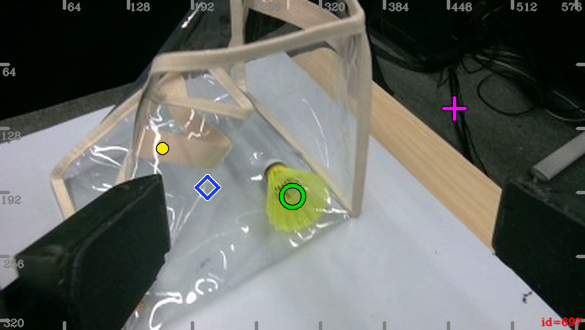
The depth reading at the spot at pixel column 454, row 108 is 142.8 centimetres.
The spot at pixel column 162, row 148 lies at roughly 28.4 centimetres from the camera.
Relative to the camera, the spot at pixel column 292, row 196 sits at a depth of 33.9 centimetres.
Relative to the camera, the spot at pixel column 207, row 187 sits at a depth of 36.4 centimetres.
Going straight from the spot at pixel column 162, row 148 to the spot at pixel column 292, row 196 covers 13.0 centimetres.
